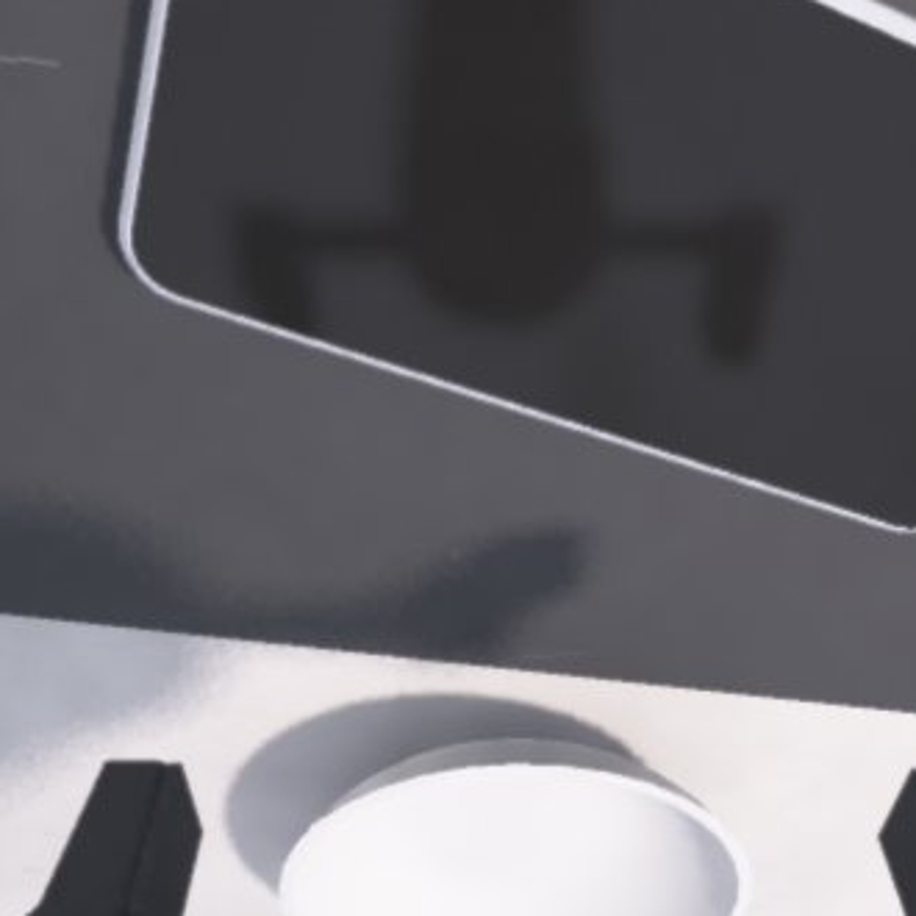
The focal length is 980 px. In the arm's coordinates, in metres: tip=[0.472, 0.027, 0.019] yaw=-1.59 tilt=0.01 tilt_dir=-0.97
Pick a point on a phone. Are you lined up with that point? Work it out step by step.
Phone: at (634, 176)
Going straight down, the gripper lands at: (521, 478)
Gap right in the picture ≈ 0.014 m
Gap up in the picture ≈ 0.059 m
Picture right, in the arm's axes = (cos(yaw), sin(yaw)) = (cos(-1.59), sin(-1.59)) = (-0.019, -1.000)
Picture up, in the arm's axes = (-sin(yaw), cos(yaw)) = (1.000, -0.019)
Move = gap right · picture right + gap up · picture up = 0.014 · (-0.019, -1.000) + 0.059 · (1.000, -0.019) = (0.059, -0.015) m
Goal = tip + move = (0.472, 0.027) + (0.059, -0.015) = (0.531, 0.012) m
Length of the move = √(0.059² + (-0.015)²) = 0.061 m
Lined up (within 0.02 m)? 0.061 ≥ 0.02, so no
